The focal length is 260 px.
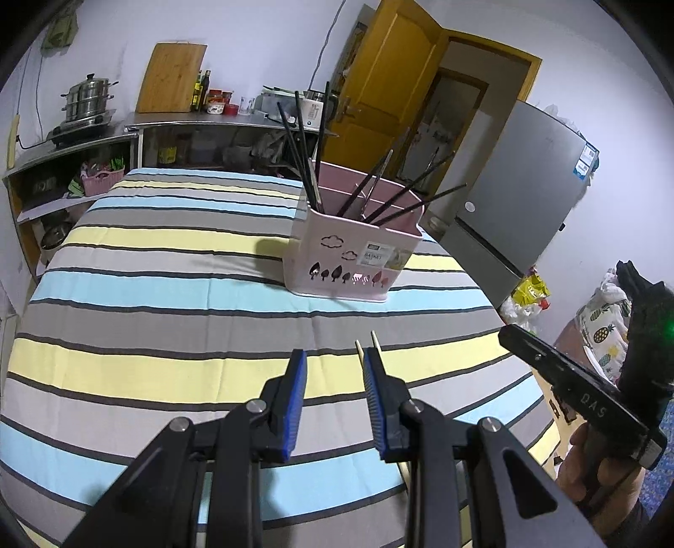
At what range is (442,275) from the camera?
1.527ft

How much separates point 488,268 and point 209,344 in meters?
1.297

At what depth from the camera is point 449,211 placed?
2.886m

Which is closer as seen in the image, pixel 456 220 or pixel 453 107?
pixel 456 220

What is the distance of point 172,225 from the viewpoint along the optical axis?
32.3cm

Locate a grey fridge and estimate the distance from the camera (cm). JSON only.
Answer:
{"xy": [518, 202], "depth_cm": 94.6}

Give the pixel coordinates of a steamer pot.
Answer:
(86, 99)

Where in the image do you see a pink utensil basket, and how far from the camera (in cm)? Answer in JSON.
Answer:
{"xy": [354, 257], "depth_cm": 29.7}

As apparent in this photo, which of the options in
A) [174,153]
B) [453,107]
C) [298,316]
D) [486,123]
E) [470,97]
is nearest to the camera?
[298,316]

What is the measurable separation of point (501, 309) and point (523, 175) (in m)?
0.737

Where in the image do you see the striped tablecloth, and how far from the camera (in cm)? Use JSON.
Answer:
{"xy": [168, 295], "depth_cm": 24.3}

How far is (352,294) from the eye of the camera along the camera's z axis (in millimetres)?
339

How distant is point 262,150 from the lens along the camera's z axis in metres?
1.471

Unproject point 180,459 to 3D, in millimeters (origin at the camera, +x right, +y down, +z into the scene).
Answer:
(-43, 47, 51)

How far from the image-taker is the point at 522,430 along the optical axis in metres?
0.254

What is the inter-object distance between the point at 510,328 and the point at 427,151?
429.5 cm

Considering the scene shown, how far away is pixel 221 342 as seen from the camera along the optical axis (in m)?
0.231

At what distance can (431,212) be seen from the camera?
10.215ft

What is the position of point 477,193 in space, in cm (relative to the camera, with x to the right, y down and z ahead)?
(72.5, -48.2, 109.4)

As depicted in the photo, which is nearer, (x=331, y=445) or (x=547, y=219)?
(x=331, y=445)

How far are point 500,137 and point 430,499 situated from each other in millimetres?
1401
